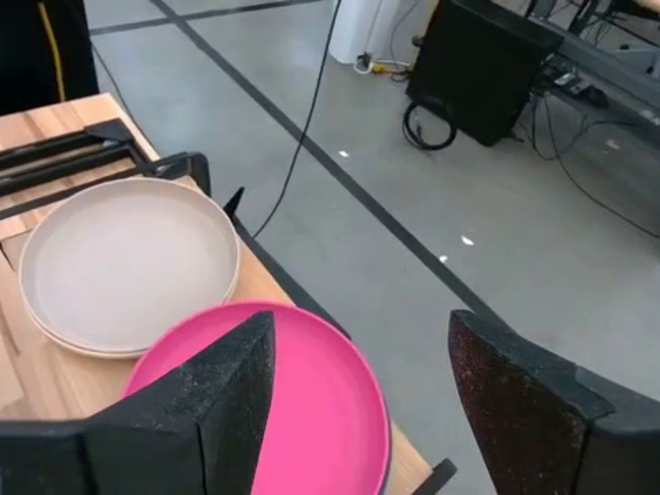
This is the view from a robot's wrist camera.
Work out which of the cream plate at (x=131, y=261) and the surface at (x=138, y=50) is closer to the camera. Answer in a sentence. The cream plate at (x=131, y=261) is closer to the camera.
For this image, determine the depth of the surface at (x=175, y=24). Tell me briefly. Depth: 287 centimeters.
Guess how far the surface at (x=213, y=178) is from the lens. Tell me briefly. 200 centimeters, roughly.
